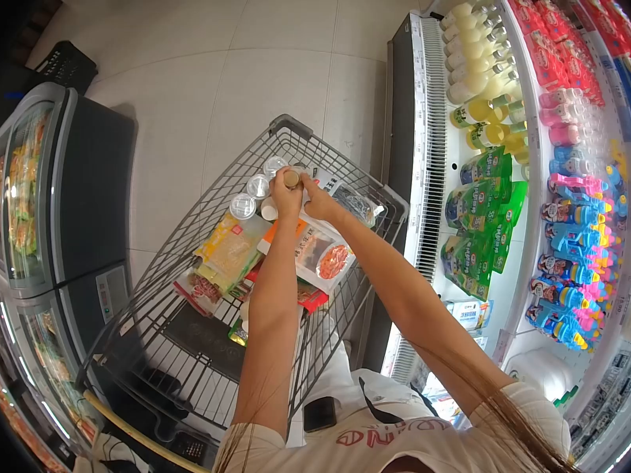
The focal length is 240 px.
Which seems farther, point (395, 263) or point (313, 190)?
point (313, 190)

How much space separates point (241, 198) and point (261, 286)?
0.316 metres

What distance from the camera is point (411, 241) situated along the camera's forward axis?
31.15 inches

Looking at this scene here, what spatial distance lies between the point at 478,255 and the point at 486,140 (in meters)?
0.408

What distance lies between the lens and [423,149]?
29.85 inches

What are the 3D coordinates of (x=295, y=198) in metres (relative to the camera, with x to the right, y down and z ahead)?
(-0.044, -0.083, 0.530)

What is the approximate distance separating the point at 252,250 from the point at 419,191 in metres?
0.577

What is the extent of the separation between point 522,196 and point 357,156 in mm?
823

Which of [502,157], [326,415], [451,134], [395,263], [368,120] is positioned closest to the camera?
[395,263]

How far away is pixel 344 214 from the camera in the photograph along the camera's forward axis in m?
0.445

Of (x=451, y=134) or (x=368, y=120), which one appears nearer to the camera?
(x=451, y=134)

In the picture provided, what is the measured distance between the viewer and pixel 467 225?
647mm

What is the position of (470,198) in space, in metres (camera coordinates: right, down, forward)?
(0.487, -0.124, 0.650)

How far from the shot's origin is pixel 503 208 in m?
0.641

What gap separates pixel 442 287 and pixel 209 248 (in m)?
0.806

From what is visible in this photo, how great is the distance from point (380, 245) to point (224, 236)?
0.447 metres

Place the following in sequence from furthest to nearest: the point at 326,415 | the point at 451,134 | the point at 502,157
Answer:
1. the point at 451,134
2. the point at 502,157
3. the point at 326,415

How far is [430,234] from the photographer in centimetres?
79.8

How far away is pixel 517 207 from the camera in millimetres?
598

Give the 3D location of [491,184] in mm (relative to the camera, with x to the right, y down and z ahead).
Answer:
(540, -164, 591)

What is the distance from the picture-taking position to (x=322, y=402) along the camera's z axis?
1.575 ft

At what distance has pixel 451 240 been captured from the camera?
75.3 centimetres

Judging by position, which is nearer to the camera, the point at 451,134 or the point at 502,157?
the point at 502,157
